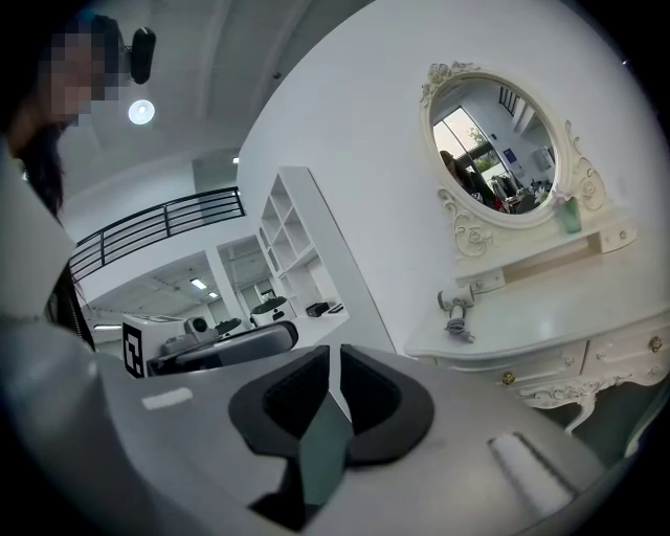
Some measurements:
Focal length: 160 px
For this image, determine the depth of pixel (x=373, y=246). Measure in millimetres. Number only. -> 941
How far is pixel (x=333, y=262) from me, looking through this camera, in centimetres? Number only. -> 100.0
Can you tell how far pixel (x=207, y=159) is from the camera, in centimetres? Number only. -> 279.2
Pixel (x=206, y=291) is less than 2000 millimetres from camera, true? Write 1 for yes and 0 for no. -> 0
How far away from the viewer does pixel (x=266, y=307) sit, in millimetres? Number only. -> 1946
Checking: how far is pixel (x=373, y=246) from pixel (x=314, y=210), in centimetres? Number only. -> 45.7
